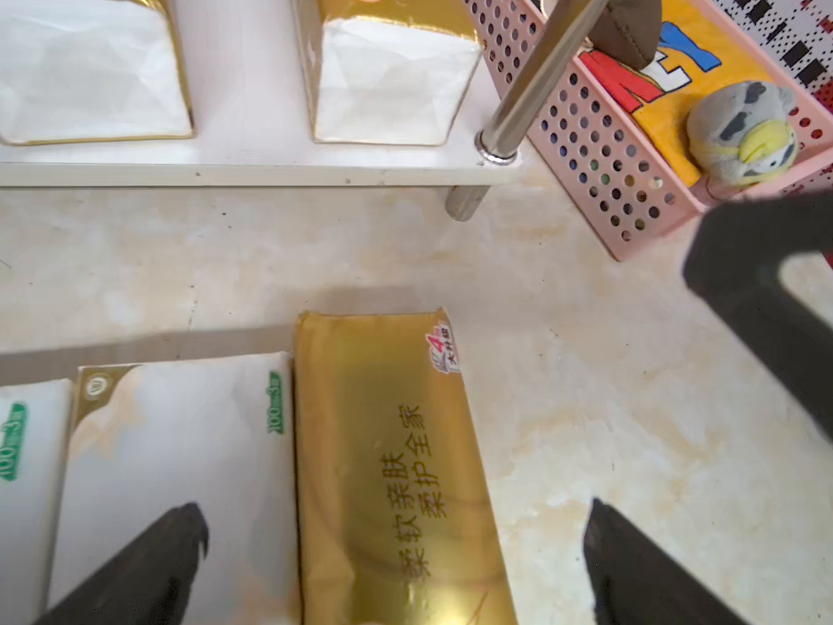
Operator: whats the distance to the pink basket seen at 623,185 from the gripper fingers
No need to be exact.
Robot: 33 centimeters
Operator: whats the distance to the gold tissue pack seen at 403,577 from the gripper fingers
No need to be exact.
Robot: 7 centimeters
